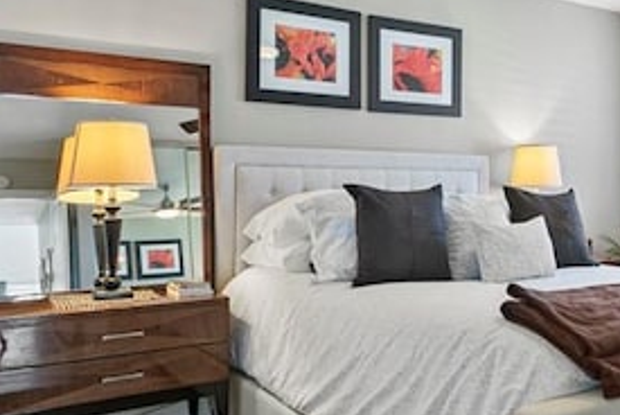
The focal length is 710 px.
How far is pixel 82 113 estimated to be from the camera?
11.3 ft

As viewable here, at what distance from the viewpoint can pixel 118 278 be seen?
10.9ft

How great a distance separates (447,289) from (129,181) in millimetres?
1433

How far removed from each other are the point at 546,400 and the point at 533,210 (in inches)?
76.4

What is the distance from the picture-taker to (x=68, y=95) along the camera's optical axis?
3.43 meters

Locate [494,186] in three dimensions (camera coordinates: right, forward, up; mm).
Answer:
(1231, 4553, 142)

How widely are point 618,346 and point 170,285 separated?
2247mm

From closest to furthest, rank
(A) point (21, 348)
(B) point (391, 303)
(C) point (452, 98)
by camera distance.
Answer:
(B) point (391, 303), (A) point (21, 348), (C) point (452, 98)

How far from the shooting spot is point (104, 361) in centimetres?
304

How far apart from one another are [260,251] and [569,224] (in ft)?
5.09

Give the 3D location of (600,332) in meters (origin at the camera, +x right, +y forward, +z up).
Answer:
(0.76, 1.75, -0.33)

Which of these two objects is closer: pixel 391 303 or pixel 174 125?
pixel 391 303

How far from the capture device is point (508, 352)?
180 centimetres

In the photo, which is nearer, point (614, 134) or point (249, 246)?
point (249, 246)

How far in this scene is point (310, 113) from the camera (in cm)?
398

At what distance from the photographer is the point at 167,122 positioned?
361cm

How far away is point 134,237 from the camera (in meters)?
3.52

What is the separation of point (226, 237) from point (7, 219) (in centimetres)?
93

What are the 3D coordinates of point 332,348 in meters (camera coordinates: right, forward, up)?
(0.09, 2.56, -0.50)

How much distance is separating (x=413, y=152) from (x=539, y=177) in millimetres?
839

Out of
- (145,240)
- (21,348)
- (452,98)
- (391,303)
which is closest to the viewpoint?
(391,303)

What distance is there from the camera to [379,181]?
401cm

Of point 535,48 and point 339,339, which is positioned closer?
point 339,339
